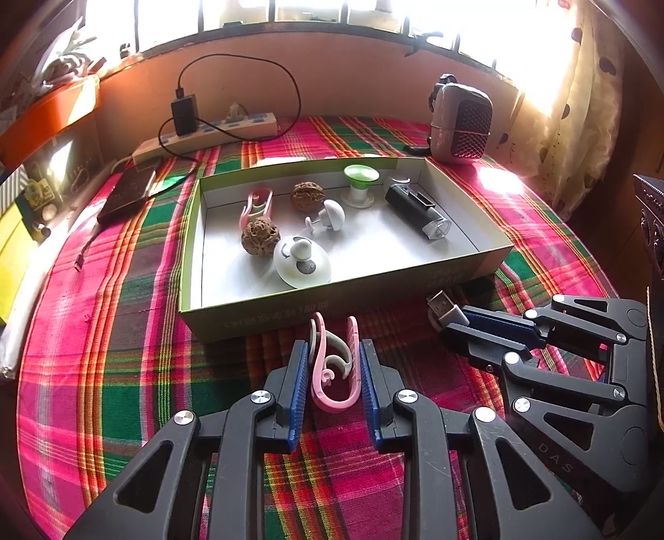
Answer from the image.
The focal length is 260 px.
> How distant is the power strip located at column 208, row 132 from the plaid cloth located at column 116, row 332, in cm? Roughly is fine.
~33 cm
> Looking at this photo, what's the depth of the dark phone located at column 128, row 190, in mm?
~234 mm
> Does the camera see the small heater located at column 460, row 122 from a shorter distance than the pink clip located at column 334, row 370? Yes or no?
no
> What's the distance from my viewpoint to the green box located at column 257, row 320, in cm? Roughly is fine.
~14 cm
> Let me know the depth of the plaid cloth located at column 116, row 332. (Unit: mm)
~137 mm
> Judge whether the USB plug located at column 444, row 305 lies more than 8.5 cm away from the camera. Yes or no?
yes
